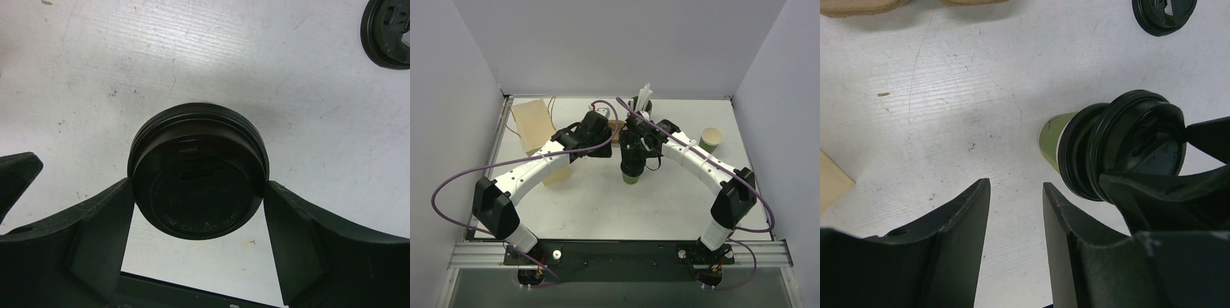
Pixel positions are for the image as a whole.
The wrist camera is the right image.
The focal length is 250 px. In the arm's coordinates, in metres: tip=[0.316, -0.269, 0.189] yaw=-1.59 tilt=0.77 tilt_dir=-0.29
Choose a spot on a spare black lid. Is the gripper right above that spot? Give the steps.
Spare black lid: pixel (1164, 14)
Going straight down, the gripper lands at: (986, 149)
Offset right in the picture ≈ 0.224 m
Offset up in the picture ≈ 0.171 m
Picture right, in the arm's axes = (cos(yaw), sin(yaw)) = (cos(-1.59), sin(-1.59)) = (-0.019, -1.000)
Picture up, in the arm's axes = (-sin(yaw), cos(yaw)) = (1.000, -0.019)
Move = offset right · picture right + offset up · picture up = 0.224 · (-0.019, -1.000) + 0.171 · (1.000, -0.019) = (0.167, -0.227) m
Target = tip + move = (0.316, -0.269) + (0.167, -0.227) = (0.483, -0.496) m
Length of the move = √(0.167² + (-0.227)²) = 0.282 m
Lined up (within 0.02 m)? 0.282 ≥ 0.02, so no
